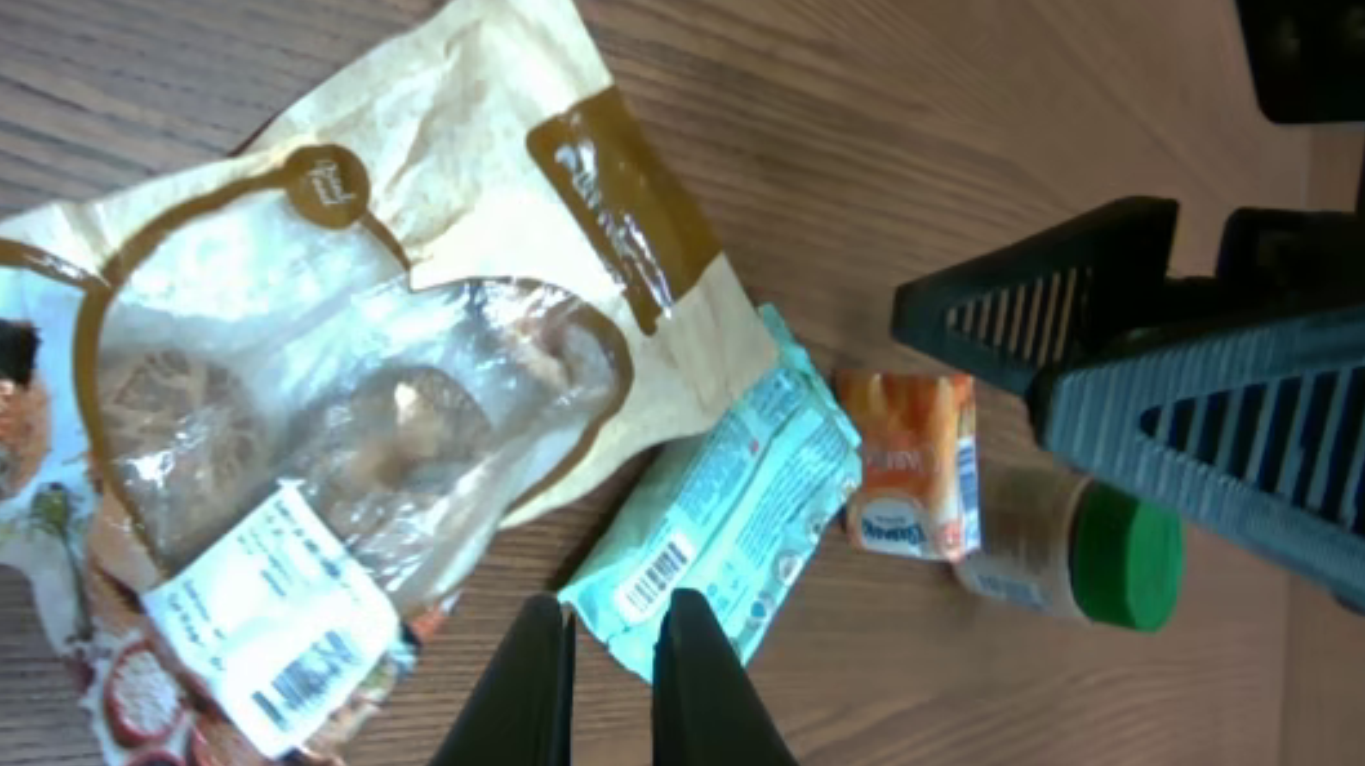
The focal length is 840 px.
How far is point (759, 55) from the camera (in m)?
0.32
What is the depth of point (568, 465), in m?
0.25
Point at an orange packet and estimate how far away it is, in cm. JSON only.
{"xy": [912, 509], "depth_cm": 33.2}
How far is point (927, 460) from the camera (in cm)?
32.6
